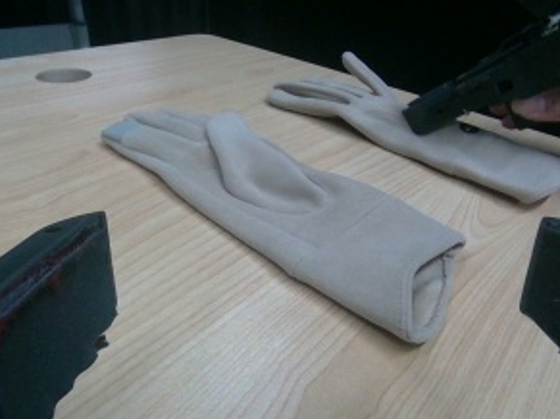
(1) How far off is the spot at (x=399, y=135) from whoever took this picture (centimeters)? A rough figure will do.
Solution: approximately 32cm
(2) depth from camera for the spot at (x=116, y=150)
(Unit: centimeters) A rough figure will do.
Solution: approximately 28cm
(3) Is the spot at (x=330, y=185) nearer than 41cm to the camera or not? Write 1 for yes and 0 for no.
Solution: 1
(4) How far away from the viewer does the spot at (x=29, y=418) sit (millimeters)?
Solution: approximately 62mm
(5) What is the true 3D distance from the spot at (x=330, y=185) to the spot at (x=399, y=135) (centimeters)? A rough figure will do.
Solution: approximately 11cm
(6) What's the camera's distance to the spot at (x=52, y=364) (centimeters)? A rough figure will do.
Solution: approximately 7cm
